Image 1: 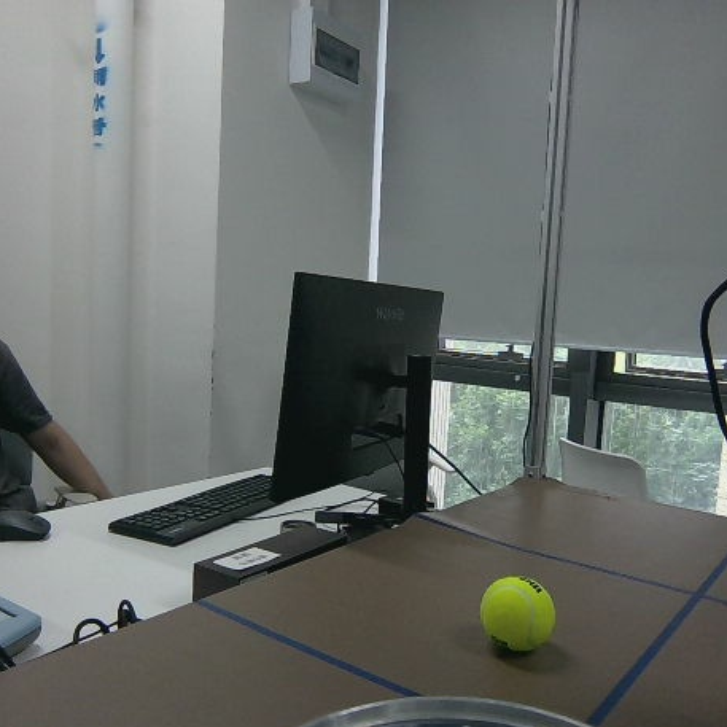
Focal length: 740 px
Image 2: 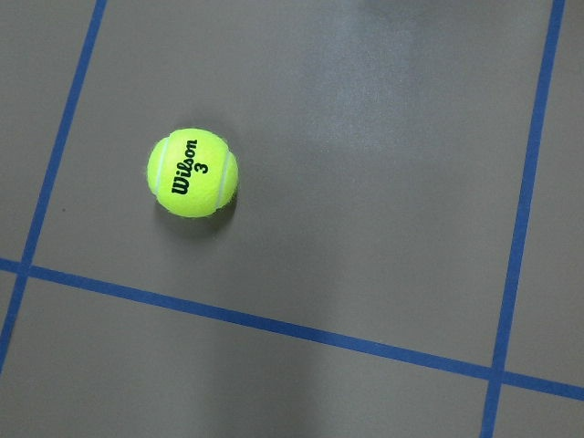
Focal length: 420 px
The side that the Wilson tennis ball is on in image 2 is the left.
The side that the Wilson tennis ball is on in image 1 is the right.
